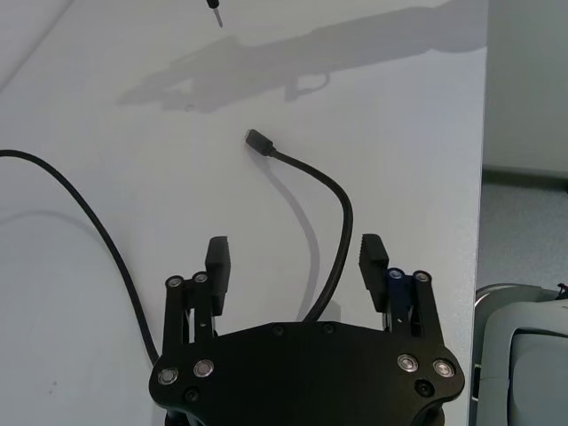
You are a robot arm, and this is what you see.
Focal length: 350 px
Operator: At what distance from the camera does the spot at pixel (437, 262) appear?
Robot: 21.9 centimeters
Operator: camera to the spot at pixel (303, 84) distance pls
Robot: 32.8 centimeters
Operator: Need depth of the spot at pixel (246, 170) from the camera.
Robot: 28.1 centimeters
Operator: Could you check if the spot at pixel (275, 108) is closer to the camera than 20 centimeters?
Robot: Nope
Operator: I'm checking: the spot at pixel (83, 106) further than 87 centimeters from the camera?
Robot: Nope
